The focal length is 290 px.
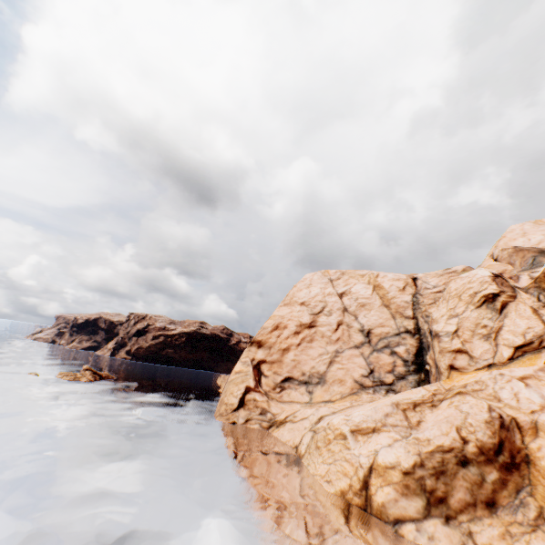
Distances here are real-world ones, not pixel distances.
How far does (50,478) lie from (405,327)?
145 ft

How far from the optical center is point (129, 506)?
16.3 metres

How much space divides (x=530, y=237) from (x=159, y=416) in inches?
2548

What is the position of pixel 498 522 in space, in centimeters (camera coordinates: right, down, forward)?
(1338, 1492, 1721)

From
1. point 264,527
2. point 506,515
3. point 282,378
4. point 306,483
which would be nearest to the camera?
point 264,527

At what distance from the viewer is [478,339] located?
103 ft

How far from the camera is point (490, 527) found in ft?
56.2

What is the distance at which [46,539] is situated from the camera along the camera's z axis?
12.9 m

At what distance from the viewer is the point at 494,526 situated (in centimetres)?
1711

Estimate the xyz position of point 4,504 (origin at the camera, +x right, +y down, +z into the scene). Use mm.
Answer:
(-13896, 12060, 14843)

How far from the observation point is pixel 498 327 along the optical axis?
3047 centimetres

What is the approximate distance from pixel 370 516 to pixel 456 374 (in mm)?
17229

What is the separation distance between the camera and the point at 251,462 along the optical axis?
25130 mm

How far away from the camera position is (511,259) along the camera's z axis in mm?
47885

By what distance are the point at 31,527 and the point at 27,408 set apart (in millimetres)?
22363

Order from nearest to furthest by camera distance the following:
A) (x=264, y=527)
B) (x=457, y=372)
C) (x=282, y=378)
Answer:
1. (x=264, y=527)
2. (x=457, y=372)
3. (x=282, y=378)

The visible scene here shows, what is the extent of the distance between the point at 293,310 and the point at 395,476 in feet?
118

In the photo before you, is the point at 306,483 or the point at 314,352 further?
the point at 314,352

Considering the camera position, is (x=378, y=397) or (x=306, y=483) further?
(x=378, y=397)

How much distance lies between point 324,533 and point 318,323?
36.8m

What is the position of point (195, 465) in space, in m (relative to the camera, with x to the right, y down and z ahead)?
(-6.14, 15.42, 22.96)

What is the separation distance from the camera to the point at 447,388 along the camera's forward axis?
28106 mm

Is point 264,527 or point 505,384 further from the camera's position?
point 505,384
